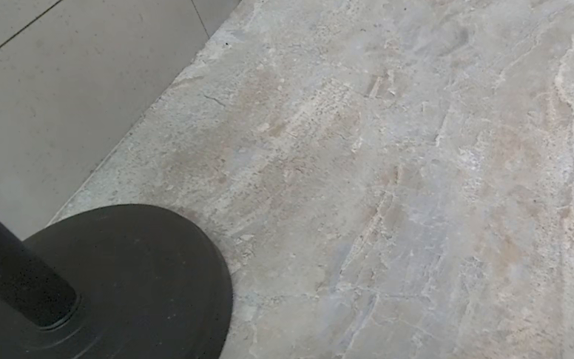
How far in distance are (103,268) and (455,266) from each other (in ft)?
0.48

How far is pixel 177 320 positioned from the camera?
0.21 m

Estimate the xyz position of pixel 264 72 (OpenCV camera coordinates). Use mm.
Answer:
(-10, -61, 328)

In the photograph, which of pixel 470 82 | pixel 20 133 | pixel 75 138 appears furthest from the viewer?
pixel 75 138

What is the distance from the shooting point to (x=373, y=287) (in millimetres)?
201

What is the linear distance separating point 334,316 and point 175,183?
0.12 metres

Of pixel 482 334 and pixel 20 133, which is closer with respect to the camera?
pixel 482 334

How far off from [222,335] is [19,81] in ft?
0.65

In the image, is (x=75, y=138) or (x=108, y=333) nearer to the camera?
(x=108, y=333)

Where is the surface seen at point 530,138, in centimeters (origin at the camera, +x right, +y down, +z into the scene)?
(12.0, -1.9, 22.6)

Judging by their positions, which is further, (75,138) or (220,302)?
(75,138)

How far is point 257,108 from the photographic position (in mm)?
305

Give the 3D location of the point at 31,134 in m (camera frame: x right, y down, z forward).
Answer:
(-0.136, -0.023, 0.332)

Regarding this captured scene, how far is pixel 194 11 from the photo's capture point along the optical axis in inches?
16.20

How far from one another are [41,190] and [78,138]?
0.04 metres

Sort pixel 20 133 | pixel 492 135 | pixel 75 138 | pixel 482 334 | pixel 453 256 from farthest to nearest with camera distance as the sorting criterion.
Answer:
pixel 75 138, pixel 20 133, pixel 492 135, pixel 453 256, pixel 482 334

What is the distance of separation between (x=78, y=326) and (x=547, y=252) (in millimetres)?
185

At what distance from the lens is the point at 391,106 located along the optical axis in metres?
0.27

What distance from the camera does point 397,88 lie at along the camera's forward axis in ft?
0.92

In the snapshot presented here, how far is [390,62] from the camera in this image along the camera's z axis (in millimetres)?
297

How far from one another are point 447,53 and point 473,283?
15.2 cm

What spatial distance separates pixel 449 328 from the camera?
17.7 centimetres

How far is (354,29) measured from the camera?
0.33 meters
